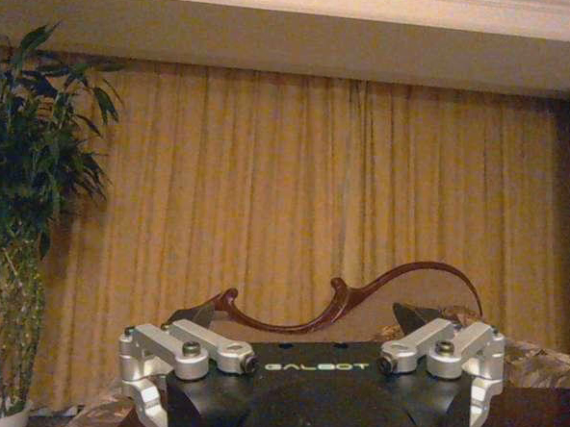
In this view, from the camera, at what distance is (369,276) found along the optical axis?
2525 mm

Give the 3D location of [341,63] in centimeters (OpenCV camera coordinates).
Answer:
(35.9, -95.6, 243.3)

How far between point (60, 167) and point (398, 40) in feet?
6.111

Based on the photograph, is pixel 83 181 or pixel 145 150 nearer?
pixel 83 181

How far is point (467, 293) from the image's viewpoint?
204.5cm

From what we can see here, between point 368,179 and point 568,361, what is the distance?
1.536 meters

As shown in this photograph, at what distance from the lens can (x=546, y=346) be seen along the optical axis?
256.0 centimetres

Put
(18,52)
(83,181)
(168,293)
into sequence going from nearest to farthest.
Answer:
(18,52)
(83,181)
(168,293)

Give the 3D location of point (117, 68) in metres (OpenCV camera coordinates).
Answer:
(-0.880, -0.764, 2.003)

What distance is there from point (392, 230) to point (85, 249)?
2025mm

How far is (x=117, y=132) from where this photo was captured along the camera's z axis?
2.506 metres

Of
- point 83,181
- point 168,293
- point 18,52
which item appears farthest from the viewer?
point 168,293

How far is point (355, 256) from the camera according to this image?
255.4 cm

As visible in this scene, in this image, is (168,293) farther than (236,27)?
Yes

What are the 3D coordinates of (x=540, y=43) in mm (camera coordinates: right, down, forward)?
(1364, -907, 2025)

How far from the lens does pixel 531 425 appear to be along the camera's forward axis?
645 mm

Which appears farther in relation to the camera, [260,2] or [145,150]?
[145,150]

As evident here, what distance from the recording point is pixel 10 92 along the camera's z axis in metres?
1.734

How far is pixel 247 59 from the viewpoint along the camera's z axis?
2.448m

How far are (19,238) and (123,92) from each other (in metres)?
1.230

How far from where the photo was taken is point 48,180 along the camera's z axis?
175.3 centimetres

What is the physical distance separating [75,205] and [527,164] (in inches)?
124.54

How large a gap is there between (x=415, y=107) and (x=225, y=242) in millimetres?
1671
